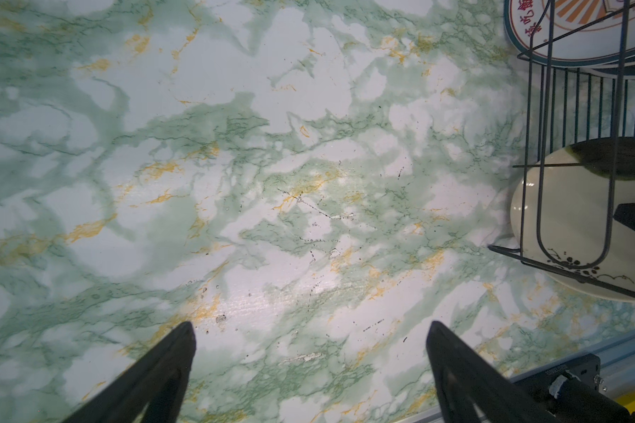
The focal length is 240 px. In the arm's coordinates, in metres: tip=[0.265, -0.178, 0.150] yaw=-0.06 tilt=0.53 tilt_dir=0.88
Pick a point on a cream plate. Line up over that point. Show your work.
Cream plate: pixel (574, 186)
Where the gripper would land: (258, 250)
Offset right in the picture: about 0.390 m
Offset up in the picture: about 0.054 m
Picture right, in the arm's axes = (cos(yaw), sin(yaw)) = (cos(-0.06), sin(-0.06)) = (0.998, -0.060)
Picture up, in the arm's axes = (-sin(yaw), cos(yaw)) = (0.060, 0.998)
Move = offset right * picture right + offset up * picture up = 0.390 * (0.998, -0.060) + 0.054 * (0.060, 0.998) = (0.392, 0.030) m
Goal = tip + move = (0.265, -0.178) + (0.392, 0.030) = (0.657, -0.148) m
Distance to move = sqrt(0.392^2 + 0.030^2) = 0.393 m
Lined up to begin with (within 0.02 m)? 0.393 >= 0.02, so no
